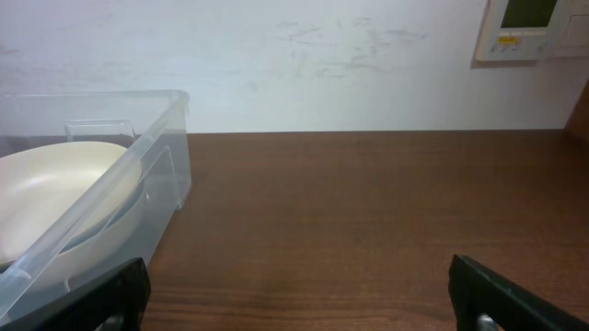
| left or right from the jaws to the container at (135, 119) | left |
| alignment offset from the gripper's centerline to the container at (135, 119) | left 22.4 centimeters; down 4.6 centimeters |
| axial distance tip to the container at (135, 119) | 33.6 centimeters |
